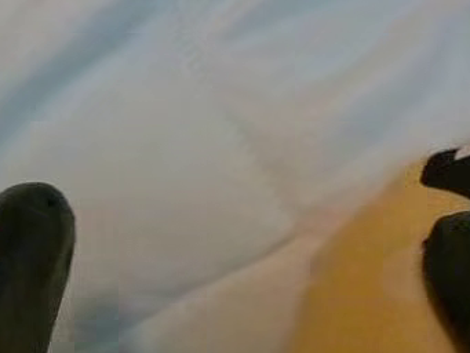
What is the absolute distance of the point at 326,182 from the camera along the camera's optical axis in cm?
13.4

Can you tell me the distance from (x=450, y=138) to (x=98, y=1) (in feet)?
0.33

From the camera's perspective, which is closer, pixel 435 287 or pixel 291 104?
pixel 435 287

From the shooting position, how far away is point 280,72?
0.489ft

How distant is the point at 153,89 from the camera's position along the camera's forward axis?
0.473 ft

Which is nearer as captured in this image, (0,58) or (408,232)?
(408,232)

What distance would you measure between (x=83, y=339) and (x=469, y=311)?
0.262 ft

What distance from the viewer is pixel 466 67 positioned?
0.501 ft

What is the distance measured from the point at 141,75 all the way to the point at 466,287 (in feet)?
0.31

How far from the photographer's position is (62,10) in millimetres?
153

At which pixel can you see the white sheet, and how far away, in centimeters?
[83,64], 14.6 centimeters

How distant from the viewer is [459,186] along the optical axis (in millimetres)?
120

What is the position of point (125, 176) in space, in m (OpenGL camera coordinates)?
(-0.027, 0.000, -0.133)

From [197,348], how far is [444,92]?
0.294 feet

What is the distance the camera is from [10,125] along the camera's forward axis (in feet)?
0.45

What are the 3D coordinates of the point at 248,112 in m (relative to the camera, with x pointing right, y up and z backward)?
(0.003, 0.016, -0.143)

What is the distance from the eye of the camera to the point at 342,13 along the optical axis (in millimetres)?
162

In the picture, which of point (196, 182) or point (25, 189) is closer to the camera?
point (25, 189)
